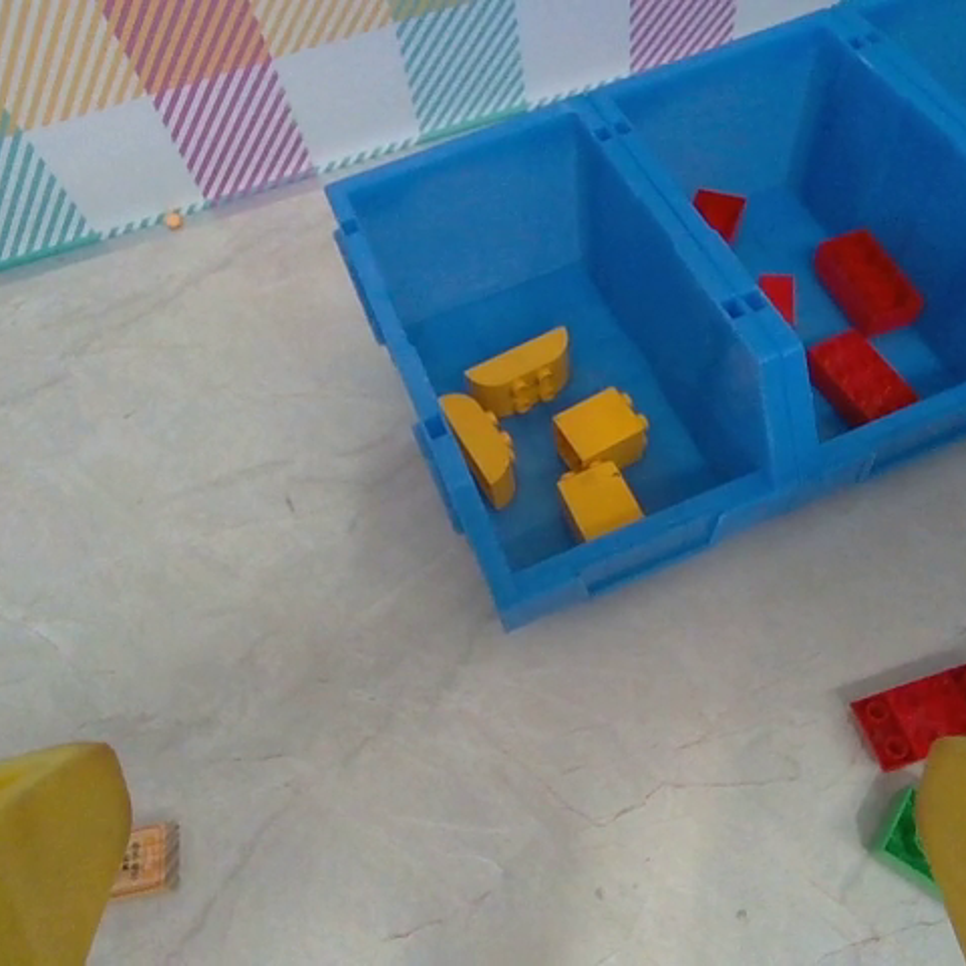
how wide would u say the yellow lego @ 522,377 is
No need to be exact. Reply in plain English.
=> The real-world width of the yellow lego @ 522,377 is close to 34 mm.
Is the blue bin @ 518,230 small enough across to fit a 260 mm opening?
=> Yes.
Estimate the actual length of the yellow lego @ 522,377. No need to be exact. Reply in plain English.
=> Judging from the image, the yellow lego @ 522,377 is about 58 mm long.
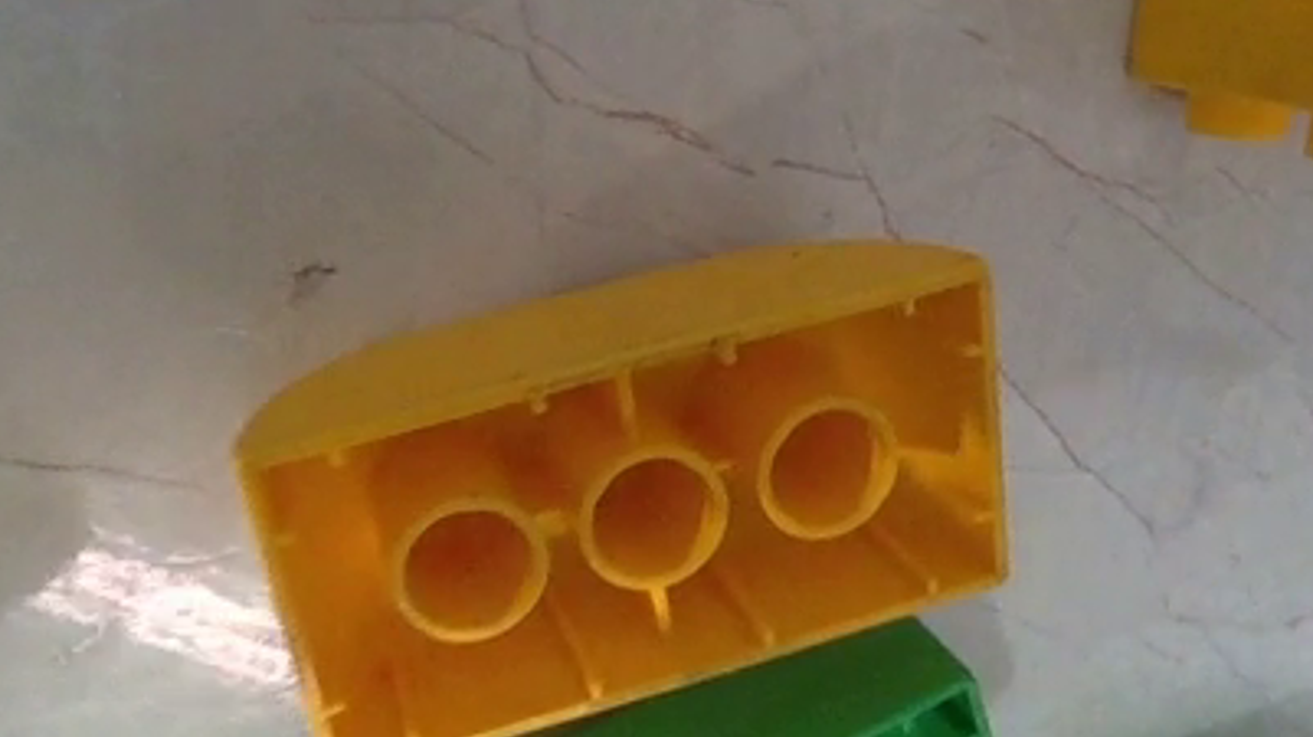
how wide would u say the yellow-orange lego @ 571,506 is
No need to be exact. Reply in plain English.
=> The real-world width of the yellow-orange lego @ 571,506 is close to 36 mm.
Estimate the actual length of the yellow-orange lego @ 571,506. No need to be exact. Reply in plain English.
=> Judging from the image, the yellow-orange lego @ 571,506 is about 63 mm long.
